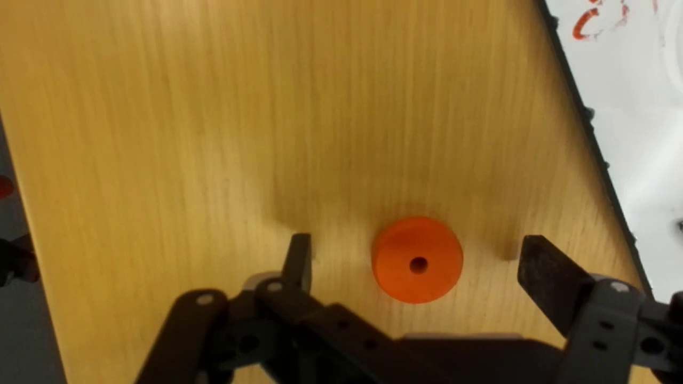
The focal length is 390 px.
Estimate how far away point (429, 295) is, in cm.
16.2
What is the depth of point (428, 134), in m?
0.150
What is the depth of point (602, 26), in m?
0.133
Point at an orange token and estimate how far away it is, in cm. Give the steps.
Pixel: (416, 247)
Edge pixels: (372, 260), (462, 260)
Size in the image = 462 - 372 = 90 px
True size ~ 3.6 cm
Distance = focal length * true size / size in the image = 390 * 3.6 / 90 = 15.6 cm
